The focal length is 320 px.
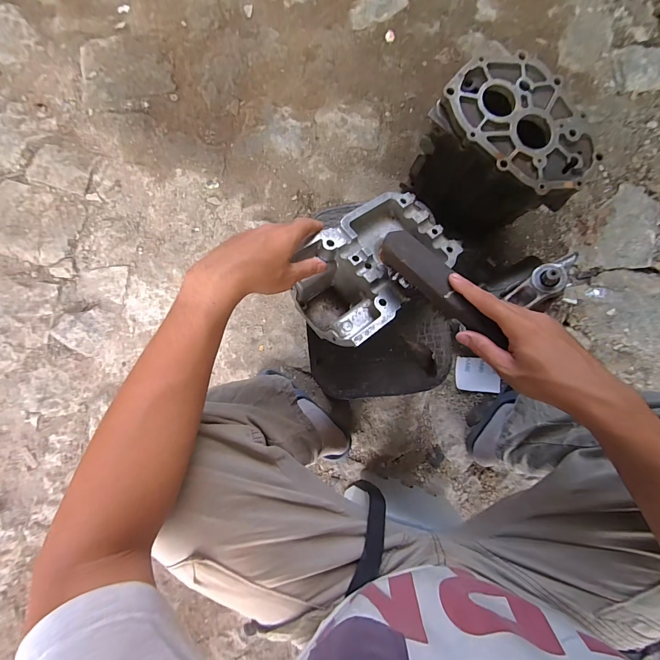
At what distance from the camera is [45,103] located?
80.0 cm

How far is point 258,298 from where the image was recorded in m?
0.772

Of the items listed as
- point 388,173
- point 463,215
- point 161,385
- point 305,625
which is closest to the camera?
point 161,385

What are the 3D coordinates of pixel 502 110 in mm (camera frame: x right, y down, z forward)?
(276, -353, 521)

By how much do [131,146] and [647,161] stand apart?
1.200 meters

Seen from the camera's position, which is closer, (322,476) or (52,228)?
(322,476)

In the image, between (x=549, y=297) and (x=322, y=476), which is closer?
(x=549, y=297)

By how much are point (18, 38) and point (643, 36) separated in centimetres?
148.0

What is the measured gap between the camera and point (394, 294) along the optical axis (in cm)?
39.1

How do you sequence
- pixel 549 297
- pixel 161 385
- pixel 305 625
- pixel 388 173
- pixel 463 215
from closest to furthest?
pixel 161 385, pixel 305 625, pixel 549 297, pixel 463 215, pixel 388 173

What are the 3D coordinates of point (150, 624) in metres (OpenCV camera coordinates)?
(-0.108, 0.176, 0.194)

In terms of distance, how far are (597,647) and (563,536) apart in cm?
11.8

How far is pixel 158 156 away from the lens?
79.4 centimetres

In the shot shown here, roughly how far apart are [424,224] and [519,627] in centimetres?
42.6

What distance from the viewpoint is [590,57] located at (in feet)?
2.444

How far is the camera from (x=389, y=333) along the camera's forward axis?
44.9 centimetres

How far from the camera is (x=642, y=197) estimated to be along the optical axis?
71.0cm

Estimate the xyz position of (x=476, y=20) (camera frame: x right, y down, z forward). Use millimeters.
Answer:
(349, -738, 774)

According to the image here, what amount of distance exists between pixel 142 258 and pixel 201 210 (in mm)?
181

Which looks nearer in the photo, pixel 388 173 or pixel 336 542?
pixel 336 542

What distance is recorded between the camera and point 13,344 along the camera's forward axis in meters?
0.754

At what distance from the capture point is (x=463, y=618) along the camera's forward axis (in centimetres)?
27.9

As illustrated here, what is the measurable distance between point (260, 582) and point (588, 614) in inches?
12.83
